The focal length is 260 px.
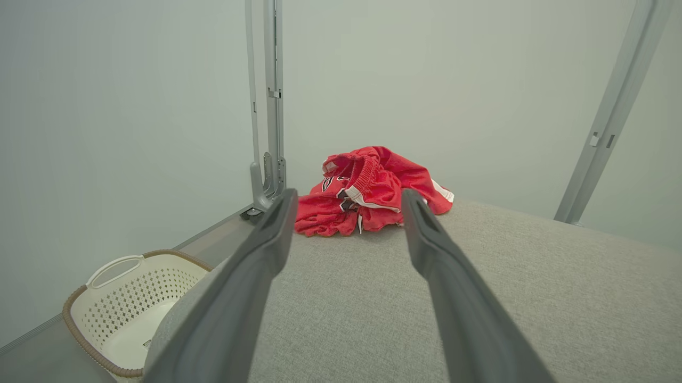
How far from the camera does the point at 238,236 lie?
37.37 inches

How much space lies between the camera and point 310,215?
402 millimetres

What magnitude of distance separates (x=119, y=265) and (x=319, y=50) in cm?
82.7

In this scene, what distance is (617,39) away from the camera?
57.3cm

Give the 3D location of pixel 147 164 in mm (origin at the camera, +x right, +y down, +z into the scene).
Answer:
(-468, -49, 622)

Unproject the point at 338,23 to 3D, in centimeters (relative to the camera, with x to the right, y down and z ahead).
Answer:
(-0.9, -51.1, 81.7)

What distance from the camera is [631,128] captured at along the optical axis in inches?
24.39

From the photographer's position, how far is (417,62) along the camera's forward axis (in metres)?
0.767

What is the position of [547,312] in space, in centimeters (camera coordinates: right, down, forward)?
(22.8, 14.2, 27.9)

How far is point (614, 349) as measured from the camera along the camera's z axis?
0.786ft

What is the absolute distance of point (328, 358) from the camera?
24.0 centimetres

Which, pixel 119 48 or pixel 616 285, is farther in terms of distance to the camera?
pixel 119 48

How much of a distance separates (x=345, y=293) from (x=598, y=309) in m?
0.288

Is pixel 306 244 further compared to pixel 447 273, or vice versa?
pixel 306 244

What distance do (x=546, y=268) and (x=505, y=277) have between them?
0.229 feet

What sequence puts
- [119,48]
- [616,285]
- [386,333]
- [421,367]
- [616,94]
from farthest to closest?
[616,94], [119,48], [616,285], [386,333], [421,367]

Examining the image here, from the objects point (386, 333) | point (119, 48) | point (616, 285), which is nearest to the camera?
point (386, 333)

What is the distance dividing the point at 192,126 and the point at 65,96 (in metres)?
0.273

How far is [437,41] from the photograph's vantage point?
2.388 feet

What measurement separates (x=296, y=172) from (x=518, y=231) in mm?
823

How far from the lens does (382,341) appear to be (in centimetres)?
25.2

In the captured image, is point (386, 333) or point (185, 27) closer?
point (386, 333)

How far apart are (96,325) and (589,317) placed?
0.863 m
